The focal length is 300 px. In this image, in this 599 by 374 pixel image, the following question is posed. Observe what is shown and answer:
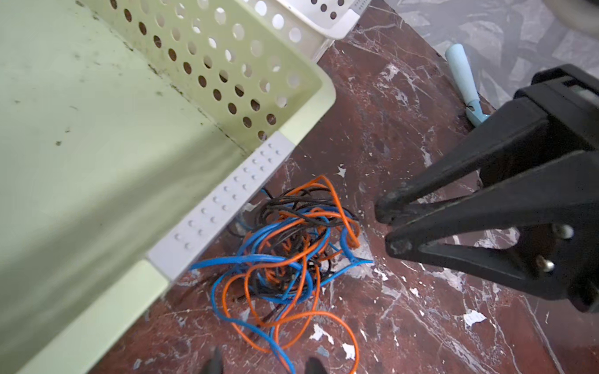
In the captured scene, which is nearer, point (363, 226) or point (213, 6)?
point (213, 6)

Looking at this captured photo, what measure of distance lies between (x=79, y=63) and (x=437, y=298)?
1.055ft

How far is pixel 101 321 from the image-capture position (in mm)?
68

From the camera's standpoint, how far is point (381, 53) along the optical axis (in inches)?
17.95

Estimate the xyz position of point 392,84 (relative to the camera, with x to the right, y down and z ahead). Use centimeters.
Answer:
(12.0, -12.6, 42.1)

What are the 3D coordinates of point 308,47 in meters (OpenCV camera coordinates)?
(0.005, -0.092, 0.220)

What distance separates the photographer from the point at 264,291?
0.577 ft

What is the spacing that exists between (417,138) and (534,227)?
0.25 m

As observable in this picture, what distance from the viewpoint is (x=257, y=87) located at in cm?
20.1

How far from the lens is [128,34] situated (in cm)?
22.5

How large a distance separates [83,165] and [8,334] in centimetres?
8.9

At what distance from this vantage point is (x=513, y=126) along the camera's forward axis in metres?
0.15

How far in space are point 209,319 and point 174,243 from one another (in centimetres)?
8.9

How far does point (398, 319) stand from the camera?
0.22 meters

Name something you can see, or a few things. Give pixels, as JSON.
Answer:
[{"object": "cables", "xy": [290, 258]}]

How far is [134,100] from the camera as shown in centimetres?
20.4

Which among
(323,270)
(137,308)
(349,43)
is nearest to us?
(137,308)

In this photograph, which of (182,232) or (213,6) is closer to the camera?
(182,232)
